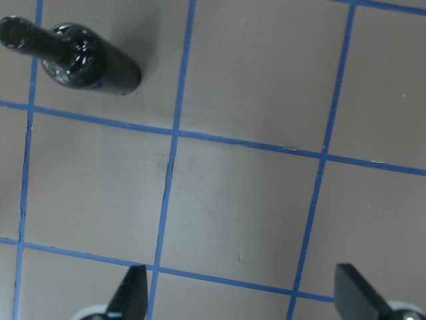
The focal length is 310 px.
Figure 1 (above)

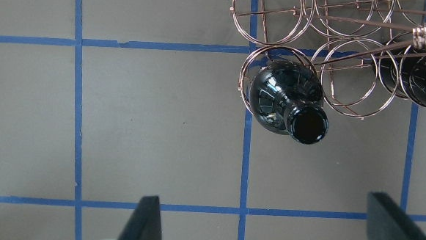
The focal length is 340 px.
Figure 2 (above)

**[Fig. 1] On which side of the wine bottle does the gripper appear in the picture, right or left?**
right

